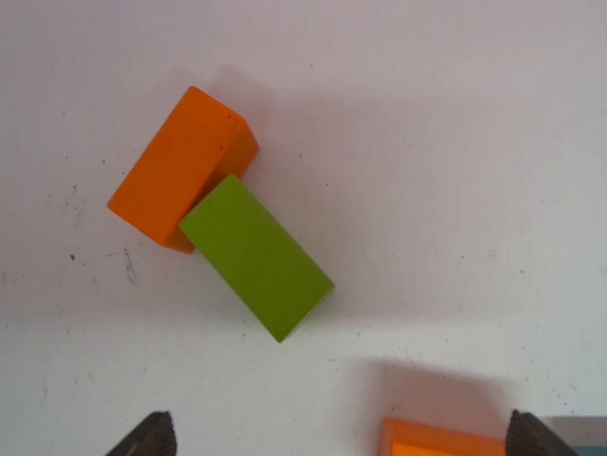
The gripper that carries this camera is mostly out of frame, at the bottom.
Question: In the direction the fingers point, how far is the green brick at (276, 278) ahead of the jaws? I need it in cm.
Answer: Something like 6.0 centimeters.

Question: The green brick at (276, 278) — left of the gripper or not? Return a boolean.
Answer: true

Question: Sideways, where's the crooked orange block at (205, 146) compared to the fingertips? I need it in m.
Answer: 0.055 meters left or so.

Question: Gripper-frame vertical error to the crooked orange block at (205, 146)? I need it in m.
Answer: The gripper should go 0.042 meters up.

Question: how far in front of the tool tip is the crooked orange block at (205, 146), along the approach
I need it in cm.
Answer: I'd say 9.2 centimeters.

